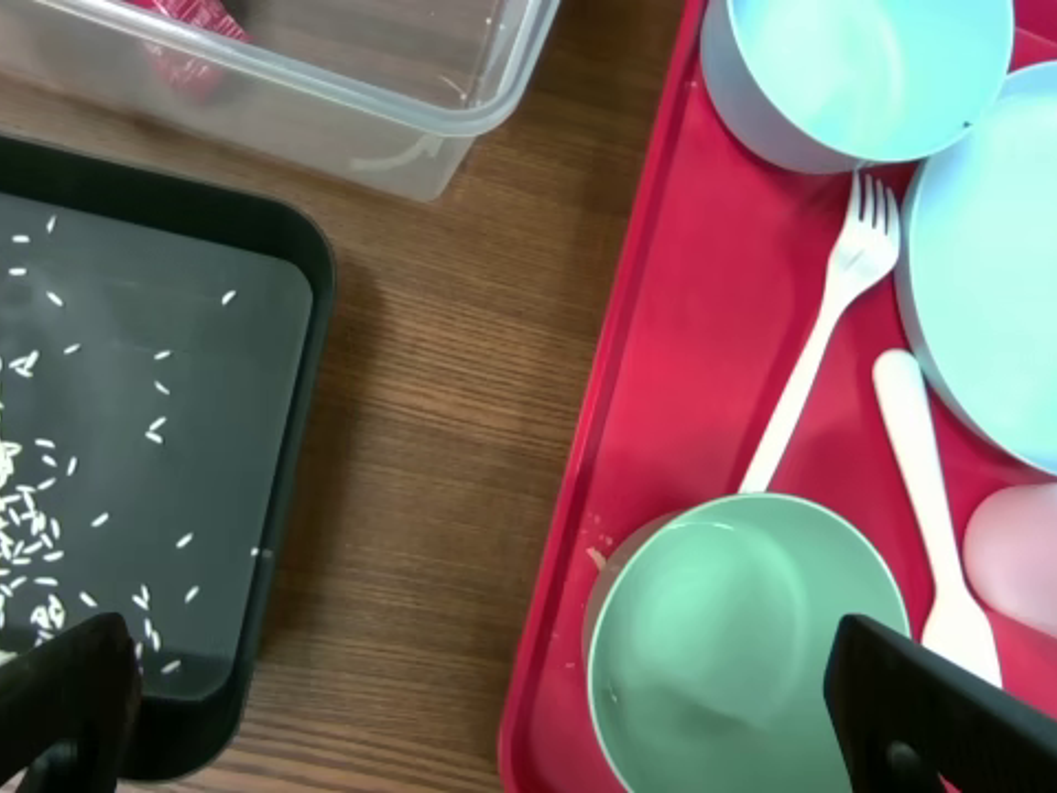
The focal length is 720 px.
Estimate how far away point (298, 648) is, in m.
0.266
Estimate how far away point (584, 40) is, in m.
0.296
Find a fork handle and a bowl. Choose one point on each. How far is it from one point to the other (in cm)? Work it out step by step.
Fork handle: at (778, 439), depth ~ 29.1 cm
Bowl: at (855, 80), depth ~ 31.0 cm
Difference across the image ~ 16.1 cm
Depth difference = 31.0 - 29.1 = 1.9 cm
Total distance = sqrt(difference across the image**2 + depth difference**2) = sqrt(16.1**2 + 1.9**2) = 16.2 cm
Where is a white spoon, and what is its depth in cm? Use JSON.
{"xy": [959, 637], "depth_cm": 29.9}
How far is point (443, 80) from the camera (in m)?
0.283
